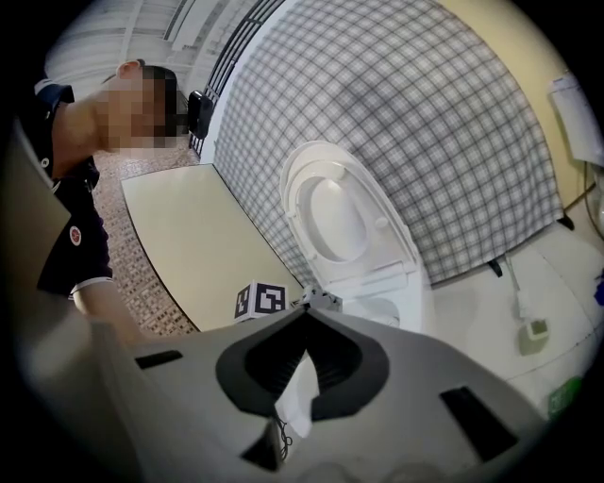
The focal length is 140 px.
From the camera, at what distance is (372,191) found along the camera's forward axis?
0.358m

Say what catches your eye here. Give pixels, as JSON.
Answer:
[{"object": "person", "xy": [75, 218]}]

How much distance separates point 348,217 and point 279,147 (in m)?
0.563

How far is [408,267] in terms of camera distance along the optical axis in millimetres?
364

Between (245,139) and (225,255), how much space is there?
2.783 ft

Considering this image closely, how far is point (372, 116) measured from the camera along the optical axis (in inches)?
16.52

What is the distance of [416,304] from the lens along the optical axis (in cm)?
27.7

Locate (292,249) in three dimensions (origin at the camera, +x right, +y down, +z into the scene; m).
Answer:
(-0.086, 0.057, 1.127)

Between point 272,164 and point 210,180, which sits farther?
point 210,180

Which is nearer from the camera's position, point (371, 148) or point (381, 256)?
point (381, 256)

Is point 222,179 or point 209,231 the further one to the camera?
point 222,179

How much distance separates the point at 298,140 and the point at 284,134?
0.318 ft

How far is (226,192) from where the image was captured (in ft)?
3.971

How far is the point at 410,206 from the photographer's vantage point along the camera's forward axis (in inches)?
20.25

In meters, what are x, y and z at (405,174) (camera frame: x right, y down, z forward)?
(0.407, -0.272, 0.465)

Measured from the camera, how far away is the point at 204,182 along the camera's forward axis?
1092mm

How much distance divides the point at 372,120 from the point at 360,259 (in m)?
0.546

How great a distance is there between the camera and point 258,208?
1.116m
